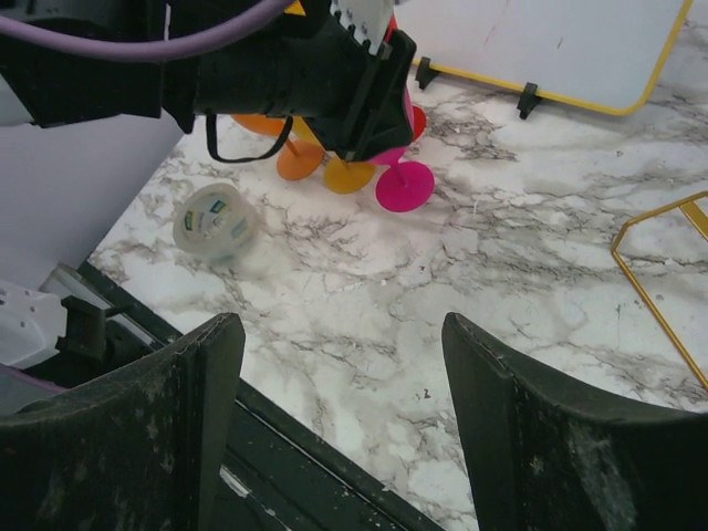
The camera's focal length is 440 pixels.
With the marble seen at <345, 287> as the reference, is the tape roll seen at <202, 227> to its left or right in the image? left
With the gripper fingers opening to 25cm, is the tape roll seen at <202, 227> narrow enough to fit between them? Yes.
